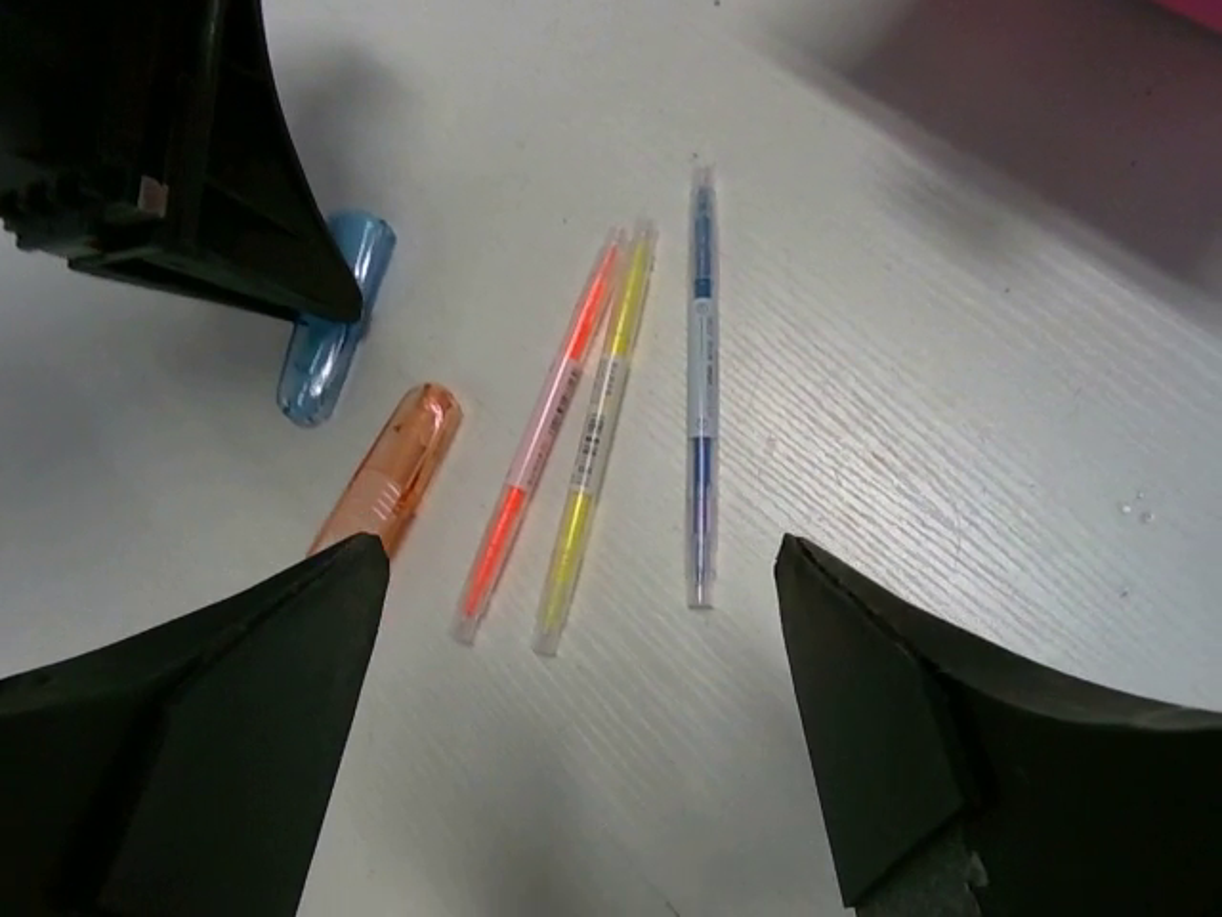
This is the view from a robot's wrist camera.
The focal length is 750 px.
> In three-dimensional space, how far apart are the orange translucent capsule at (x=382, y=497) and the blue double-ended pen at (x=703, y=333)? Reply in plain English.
The 3D distance between the orange translucent capsule at (x=382, y=497) and the blue double-ended pen at (x=703, y=333) comes to 12.3cm.
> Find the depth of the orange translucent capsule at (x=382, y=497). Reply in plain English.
Looking through the camera, the orange translucent capsule at (x=382, y=497) is about 25.8cm away.
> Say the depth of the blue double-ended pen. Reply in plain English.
The distance between the camera and the blue double-ended pen comes out to 24.9cm.
